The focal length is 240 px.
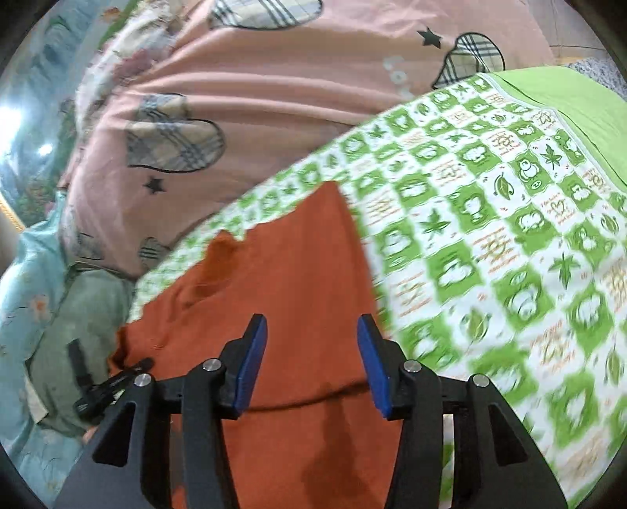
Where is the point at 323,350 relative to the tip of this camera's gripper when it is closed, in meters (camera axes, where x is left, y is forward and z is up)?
(-0.009, 0.056, -0.038)

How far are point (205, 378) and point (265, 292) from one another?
199mm

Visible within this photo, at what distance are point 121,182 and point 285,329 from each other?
0.44 m

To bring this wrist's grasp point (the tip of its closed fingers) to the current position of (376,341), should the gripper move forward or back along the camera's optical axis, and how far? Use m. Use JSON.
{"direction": "back", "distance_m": 0.036}

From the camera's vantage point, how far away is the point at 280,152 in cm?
37.1

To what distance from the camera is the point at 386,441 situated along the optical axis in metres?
0.12

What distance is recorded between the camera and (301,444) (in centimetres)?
15.1

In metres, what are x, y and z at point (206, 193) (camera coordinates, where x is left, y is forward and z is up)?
(0.197, 0.414, 0.123)

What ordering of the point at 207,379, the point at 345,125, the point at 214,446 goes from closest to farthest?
the point at 214,446
the point at 207,379
the point at 345,125

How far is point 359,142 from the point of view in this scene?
31.6 centimetres

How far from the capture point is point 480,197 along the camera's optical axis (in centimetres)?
17.1

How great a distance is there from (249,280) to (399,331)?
0.645ft

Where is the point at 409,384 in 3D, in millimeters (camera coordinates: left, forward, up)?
(-33, 69, -42)

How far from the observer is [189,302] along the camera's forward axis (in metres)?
0.34

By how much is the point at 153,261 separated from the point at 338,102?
56.2 centimetres

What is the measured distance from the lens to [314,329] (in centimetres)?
20.2

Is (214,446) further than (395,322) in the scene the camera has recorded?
No

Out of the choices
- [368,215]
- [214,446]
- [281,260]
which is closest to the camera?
[214,446]

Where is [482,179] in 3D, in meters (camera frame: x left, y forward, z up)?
(-0.160, 0.175, 0.074)

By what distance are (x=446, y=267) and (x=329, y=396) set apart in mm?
135

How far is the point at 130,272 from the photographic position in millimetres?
548

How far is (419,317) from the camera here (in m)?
0.16

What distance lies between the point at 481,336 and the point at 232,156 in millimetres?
413

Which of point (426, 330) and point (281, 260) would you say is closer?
point (426, 330)

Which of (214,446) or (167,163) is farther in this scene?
(167,163)

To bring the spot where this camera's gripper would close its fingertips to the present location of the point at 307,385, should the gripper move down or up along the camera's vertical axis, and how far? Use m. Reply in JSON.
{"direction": "down", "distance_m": 0.066}

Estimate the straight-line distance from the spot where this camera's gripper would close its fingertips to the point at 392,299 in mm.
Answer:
87
